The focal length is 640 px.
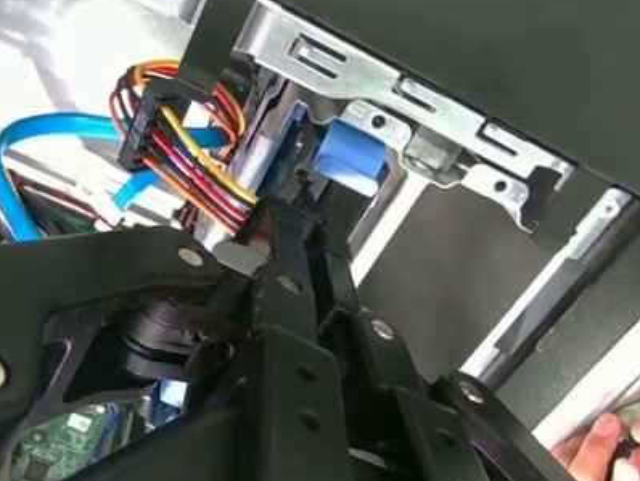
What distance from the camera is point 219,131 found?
21.8 cm

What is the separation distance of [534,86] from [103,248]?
0.315 ft

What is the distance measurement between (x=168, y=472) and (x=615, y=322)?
0.439ft

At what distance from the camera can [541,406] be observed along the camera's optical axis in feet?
0.587

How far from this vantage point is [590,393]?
1.348ft

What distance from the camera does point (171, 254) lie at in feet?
0.353

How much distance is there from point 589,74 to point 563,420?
33.1 cm

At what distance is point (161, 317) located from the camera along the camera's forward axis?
0.104 m

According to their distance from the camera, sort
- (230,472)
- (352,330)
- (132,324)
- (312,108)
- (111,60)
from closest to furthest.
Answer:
(230,472), (132,324), (352,330), (312,108), (111,60)

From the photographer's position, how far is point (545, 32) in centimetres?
13.7

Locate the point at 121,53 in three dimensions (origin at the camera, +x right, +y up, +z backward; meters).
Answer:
(-0.093, 0.087, -0.295)

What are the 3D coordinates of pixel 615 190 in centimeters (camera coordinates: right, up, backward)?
(6.9, 1.1, -15.9)

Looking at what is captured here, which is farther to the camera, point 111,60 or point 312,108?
point 111,60

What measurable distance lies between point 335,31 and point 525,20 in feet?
0.124

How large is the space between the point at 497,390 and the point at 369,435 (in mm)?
84

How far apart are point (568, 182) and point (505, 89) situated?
0.030 m

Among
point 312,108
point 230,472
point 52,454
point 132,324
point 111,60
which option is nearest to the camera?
point 230,472

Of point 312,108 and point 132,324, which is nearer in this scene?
point 132,324

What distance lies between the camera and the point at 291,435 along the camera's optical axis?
0.076 m

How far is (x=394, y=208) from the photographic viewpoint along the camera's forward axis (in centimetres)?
17.1

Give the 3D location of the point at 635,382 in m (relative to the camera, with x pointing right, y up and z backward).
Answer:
(0.194, -0.088, -0.409)

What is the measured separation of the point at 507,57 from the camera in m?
0.138

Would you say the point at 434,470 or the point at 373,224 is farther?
the point at 373,224
